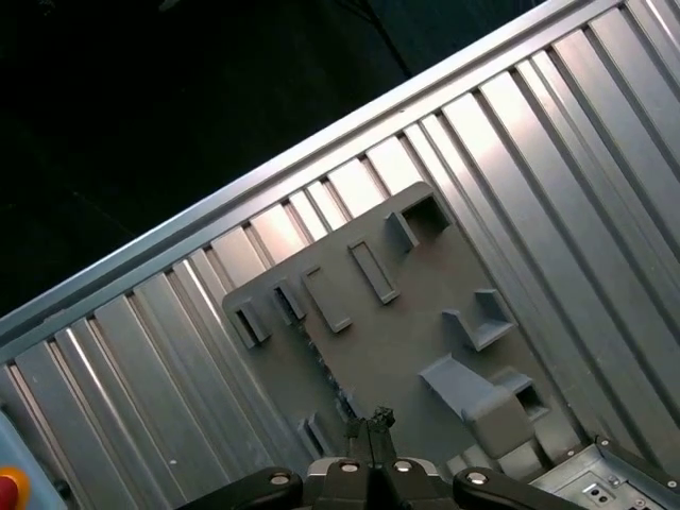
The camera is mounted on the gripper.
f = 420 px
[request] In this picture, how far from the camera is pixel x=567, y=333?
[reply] Depth: 14.4 inches.
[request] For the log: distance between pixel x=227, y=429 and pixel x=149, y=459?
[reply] It's about 2.9 inches.
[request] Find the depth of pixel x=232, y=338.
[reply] The depth is 14.4 inches.
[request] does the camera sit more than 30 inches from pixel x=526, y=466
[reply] No
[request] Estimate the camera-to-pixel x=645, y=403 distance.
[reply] Looks like 14.3 inches.
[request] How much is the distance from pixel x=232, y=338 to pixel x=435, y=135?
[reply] Around 10.0 inches, point to point.
